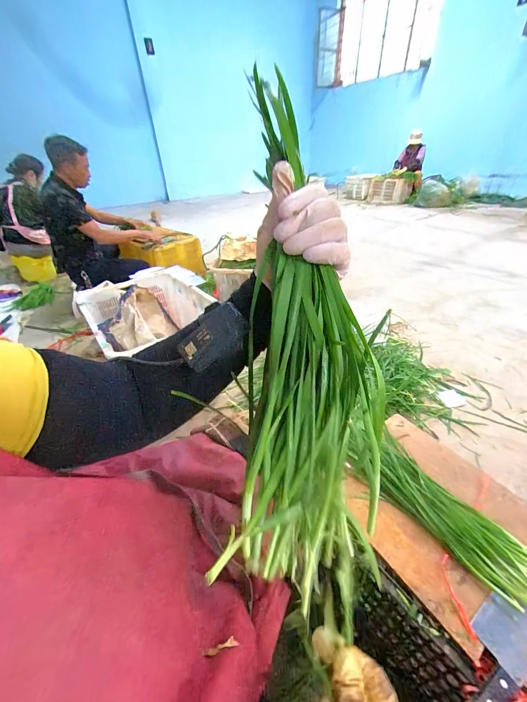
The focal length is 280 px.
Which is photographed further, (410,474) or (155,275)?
(155,275)

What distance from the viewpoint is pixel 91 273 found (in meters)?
1.983

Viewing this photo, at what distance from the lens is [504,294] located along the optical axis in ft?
5.494

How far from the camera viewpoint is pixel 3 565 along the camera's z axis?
15.0 cm

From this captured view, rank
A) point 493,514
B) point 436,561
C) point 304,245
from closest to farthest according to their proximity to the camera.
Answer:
point 304,245 → point 436,561 → point 493,514

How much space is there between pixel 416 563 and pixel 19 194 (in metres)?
2.984

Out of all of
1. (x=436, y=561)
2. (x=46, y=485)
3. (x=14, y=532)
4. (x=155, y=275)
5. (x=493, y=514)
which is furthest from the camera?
(x=155, y=275)

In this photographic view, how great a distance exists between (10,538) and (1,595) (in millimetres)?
26

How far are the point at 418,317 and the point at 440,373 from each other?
1.471 feet

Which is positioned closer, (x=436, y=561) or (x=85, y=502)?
(x=85, y=502)

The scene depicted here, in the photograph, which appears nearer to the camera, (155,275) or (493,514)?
(493,514)

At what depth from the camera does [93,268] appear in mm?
1944

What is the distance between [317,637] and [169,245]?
6.221 ft

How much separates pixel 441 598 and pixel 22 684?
0.550 m

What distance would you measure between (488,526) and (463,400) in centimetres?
74.4

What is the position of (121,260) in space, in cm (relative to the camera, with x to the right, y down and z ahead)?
(-97.7, -61.9, 189.6)

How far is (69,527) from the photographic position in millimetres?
185

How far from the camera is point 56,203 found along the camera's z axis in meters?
1.724

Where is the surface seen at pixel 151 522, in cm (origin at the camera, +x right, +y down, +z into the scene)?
(-10.2, 15.6, 25.2)

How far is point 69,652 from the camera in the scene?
158mm

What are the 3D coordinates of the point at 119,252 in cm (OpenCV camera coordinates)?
(-95.6, -65.4, 183.4)

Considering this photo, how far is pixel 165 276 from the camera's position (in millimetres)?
1388

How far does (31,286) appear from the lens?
2201 mm
